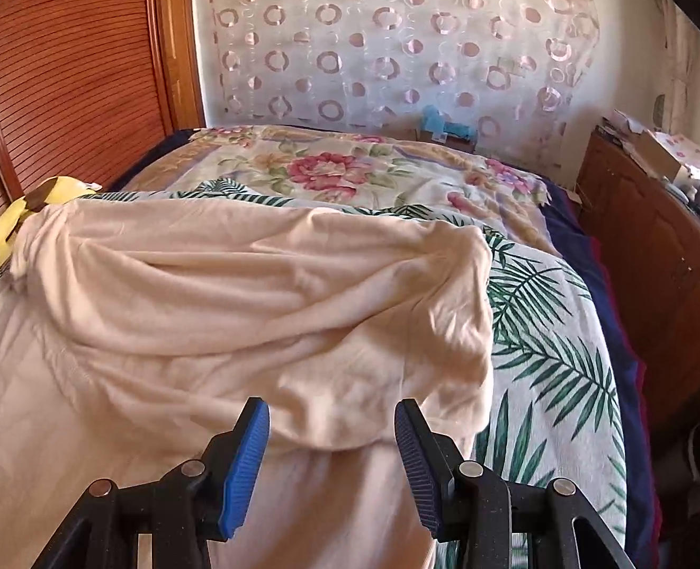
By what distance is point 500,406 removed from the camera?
16.7 cm

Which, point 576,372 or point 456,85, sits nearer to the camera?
point 576,372

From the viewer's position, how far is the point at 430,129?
63.18 inches

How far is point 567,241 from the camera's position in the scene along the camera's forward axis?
2.578 feet

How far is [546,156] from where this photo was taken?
5.140ft

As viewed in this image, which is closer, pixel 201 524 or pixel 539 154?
pixel 201 524

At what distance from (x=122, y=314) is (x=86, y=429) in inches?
3.59

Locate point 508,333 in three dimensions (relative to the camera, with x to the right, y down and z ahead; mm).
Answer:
(110, 31, 206)

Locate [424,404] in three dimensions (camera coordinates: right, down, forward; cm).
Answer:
(3.8, 5.9, 15.2)

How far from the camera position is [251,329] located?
191mm

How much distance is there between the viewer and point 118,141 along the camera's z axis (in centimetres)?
81.7

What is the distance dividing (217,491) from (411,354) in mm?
130

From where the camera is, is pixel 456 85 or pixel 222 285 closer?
pixel 222 285

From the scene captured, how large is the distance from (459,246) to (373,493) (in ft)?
0.52

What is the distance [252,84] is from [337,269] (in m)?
2.04

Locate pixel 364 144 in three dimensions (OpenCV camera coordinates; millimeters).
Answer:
(57, -508, 1113)

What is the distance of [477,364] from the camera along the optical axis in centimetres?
15.8

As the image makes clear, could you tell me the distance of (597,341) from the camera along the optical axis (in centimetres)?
20.0

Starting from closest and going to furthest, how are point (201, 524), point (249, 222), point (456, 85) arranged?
point (201, 524) < point (249, 222) < point (456, 85)

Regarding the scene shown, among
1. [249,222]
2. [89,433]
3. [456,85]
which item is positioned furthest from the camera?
[456,85]

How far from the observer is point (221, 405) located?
6.02 inches

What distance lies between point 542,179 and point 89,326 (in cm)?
137.9

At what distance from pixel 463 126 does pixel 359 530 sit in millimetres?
1901
